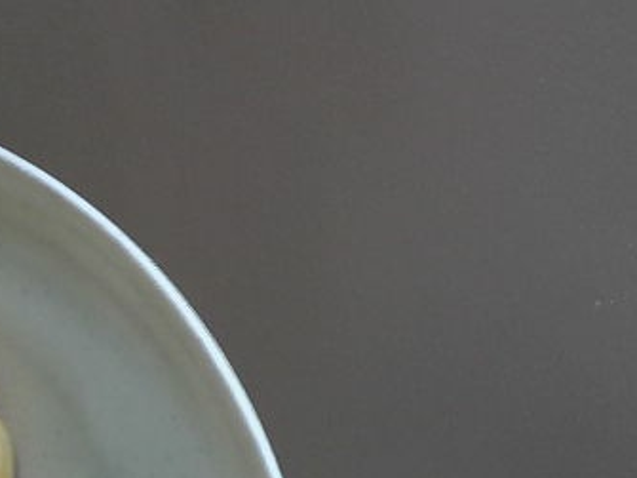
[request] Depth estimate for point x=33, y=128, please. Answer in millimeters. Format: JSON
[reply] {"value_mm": 372}
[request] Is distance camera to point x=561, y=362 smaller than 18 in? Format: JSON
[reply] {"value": true}
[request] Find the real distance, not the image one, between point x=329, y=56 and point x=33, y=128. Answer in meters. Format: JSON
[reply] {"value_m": 0.132}
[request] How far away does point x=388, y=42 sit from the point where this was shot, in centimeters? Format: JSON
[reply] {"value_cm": 35.5}
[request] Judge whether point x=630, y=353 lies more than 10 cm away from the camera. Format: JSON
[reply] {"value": true}
